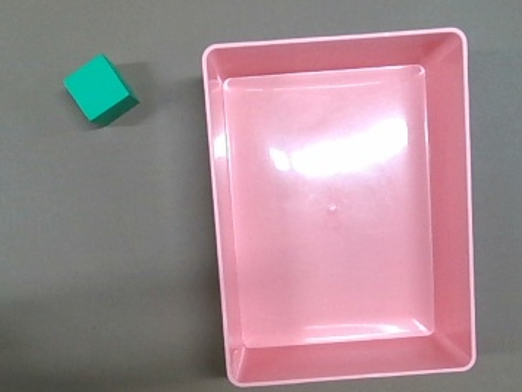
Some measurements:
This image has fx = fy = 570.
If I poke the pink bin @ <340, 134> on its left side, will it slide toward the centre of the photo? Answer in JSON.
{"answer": "no"}
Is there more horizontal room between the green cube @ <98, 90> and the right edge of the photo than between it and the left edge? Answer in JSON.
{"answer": "yes"}
